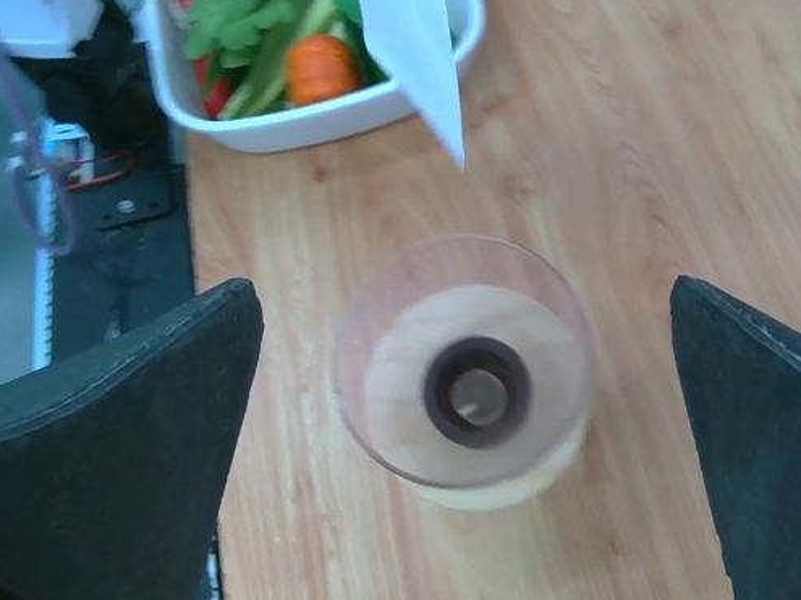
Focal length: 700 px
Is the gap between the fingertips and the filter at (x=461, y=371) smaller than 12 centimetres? nope
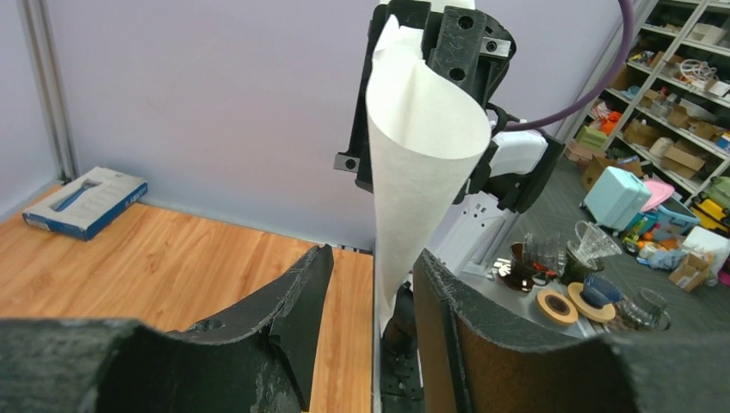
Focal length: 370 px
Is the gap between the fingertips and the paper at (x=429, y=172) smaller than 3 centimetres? nope
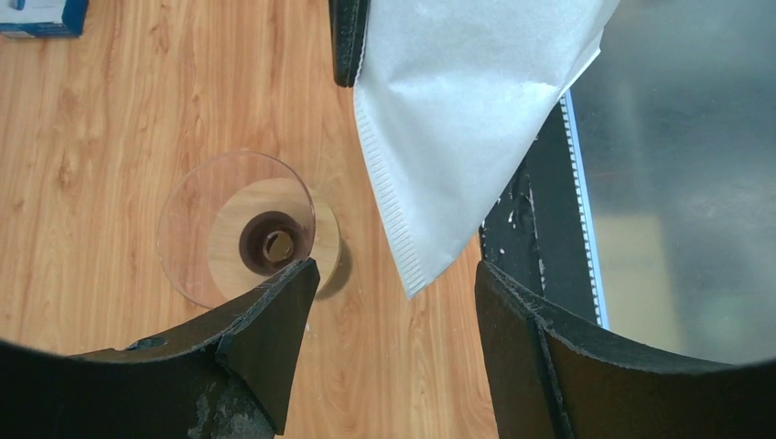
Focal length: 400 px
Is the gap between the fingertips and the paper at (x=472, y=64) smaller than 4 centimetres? nope
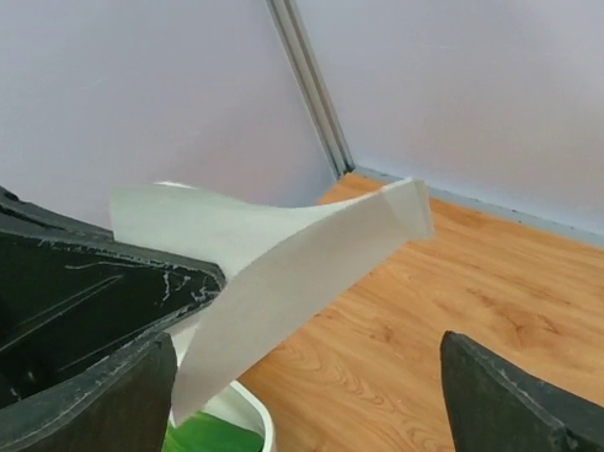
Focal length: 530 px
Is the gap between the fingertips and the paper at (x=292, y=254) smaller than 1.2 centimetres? nope
